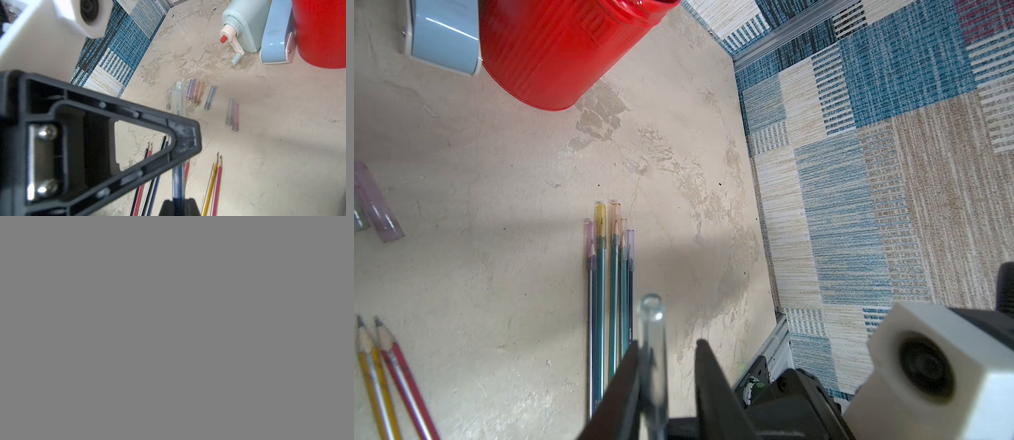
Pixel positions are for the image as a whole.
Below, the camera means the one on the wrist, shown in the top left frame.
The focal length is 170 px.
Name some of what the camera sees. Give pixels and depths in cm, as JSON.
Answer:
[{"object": "dark blue pencil", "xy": [178, 183], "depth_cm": 9.7}]

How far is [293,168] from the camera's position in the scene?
192 millimetres

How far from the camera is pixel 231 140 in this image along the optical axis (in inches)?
10.16

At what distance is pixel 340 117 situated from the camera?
18.9cm

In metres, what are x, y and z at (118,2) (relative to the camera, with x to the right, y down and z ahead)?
(-0.189, -0.342, 0.607)

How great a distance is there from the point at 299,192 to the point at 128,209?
0.285m

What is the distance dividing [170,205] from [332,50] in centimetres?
26.1

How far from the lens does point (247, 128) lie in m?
0.252

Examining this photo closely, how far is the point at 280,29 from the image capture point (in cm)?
24.2

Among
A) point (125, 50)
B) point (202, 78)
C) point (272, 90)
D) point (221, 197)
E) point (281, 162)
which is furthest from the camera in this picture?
point (125, 50)

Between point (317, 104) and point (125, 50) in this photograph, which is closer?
point (317, 104)

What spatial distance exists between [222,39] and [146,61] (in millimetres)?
349

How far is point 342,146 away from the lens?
175 mm

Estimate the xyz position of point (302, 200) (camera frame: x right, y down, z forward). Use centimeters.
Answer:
(14.3, 9.5, 17.3)

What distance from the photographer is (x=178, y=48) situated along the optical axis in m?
0.496

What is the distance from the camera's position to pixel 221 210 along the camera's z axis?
21.7 cm

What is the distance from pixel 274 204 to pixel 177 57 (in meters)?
0.390

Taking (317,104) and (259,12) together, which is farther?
(259,12)
